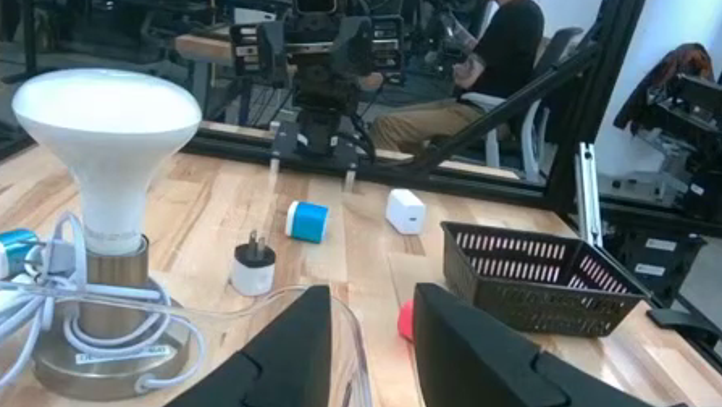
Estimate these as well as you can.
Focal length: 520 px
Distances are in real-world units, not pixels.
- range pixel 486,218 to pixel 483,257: 0.209 m.
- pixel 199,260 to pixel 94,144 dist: 0.242 m.
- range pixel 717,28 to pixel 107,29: 4.248 m.
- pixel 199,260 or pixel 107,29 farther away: Pixel 107,29.
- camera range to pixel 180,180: 0.660 m.
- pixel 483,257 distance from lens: 0.541 m.
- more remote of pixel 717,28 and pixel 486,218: Pixel 717,28.
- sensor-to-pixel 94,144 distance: 0.254 m.
